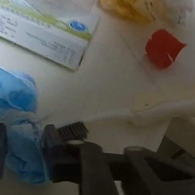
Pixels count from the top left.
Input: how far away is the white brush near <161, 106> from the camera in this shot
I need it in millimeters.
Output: That's 232mm.
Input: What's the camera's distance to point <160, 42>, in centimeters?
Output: Roughly 27.1cm.
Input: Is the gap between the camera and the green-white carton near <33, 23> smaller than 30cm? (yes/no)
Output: Yes.
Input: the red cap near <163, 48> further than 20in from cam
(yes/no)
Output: No.
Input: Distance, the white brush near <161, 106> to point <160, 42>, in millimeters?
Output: About 75mm.
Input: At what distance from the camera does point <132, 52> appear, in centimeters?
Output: It's roughly 28.6cm from the lens.
